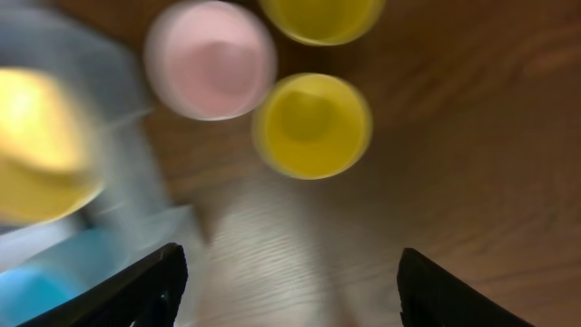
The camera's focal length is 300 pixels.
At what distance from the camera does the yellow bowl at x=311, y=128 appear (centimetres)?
Approx. 28.5cm.
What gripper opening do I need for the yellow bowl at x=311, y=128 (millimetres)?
Approx. 79mm.
